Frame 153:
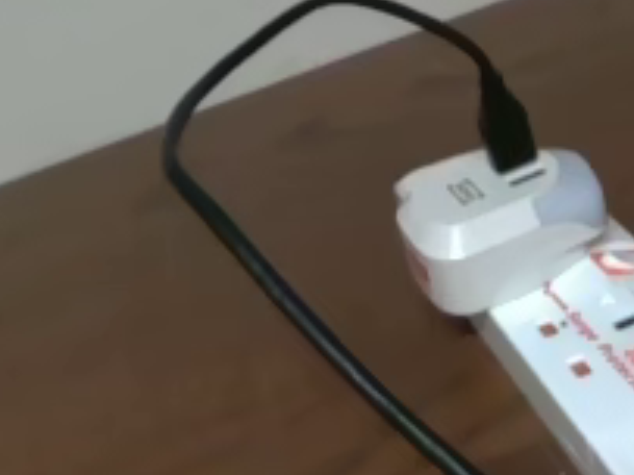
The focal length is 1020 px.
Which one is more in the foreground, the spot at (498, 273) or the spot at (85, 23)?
the spot at (498, 273)
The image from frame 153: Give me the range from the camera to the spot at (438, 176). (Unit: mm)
approx. 370 mm
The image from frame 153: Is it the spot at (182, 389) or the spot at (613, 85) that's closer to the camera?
the spot at (182, 389)
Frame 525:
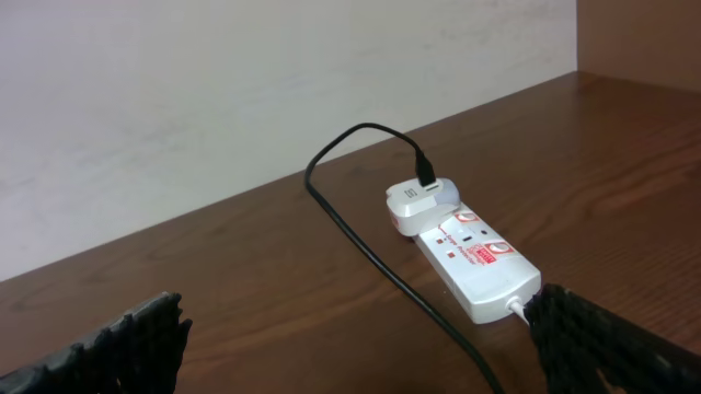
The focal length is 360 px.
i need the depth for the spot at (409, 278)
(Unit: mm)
approx. 337 mm
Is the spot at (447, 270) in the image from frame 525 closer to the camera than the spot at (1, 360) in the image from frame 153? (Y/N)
Y
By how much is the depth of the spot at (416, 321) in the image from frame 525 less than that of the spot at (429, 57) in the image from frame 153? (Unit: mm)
308 mm
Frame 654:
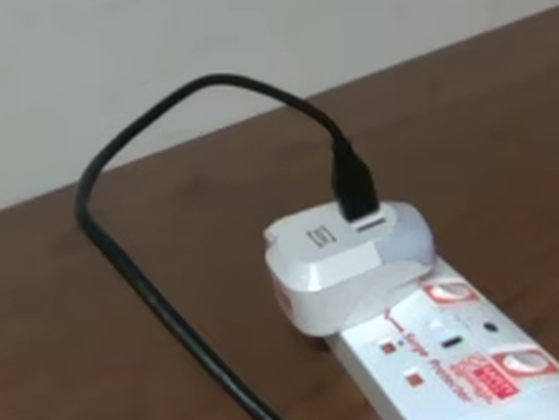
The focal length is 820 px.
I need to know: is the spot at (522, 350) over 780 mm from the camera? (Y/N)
N
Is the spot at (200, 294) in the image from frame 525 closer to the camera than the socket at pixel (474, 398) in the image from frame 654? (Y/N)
N
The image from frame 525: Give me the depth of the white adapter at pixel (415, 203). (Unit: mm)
approx. 344 mm
